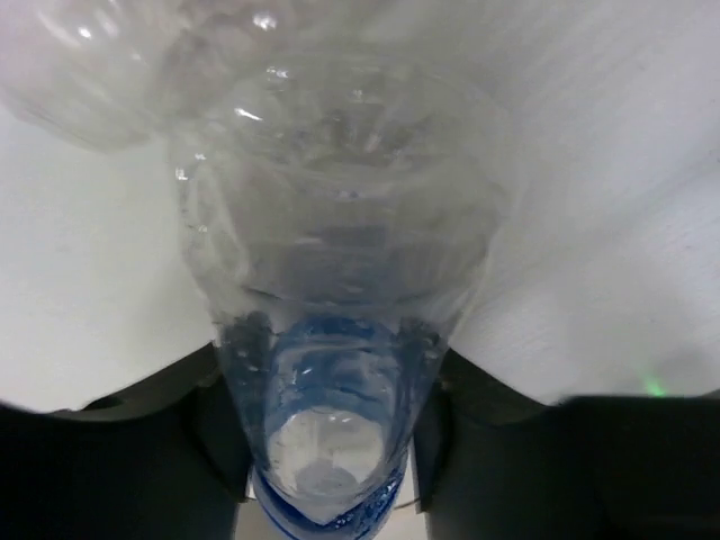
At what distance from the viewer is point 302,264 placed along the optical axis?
0.142 m

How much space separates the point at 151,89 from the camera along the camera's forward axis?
0.107m

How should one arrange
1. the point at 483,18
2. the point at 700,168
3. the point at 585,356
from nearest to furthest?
1. the point at 483,18
2. the point at 700,168
3. the point at 585,356

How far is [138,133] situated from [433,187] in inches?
3.17

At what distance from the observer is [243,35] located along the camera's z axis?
3.83 inches

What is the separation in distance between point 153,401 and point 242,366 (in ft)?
0.108

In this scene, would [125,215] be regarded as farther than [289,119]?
Yes

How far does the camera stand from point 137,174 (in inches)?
4.91

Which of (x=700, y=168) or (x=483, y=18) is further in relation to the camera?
(x=700, y=168)

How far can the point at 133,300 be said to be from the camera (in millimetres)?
163

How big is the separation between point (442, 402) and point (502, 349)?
0.116 metres

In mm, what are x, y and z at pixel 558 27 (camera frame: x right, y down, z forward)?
(46, -55, 98)

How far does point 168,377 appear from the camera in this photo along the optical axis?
90 millimetres

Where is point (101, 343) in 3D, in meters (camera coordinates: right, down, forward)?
(-0.104, 0.029, 0.182)

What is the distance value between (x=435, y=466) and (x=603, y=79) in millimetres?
98

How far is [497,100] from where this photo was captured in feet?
0.359

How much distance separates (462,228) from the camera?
0.135m

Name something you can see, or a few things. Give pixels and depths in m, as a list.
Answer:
- blue-labelled bottle (339, 224): 0.131 m
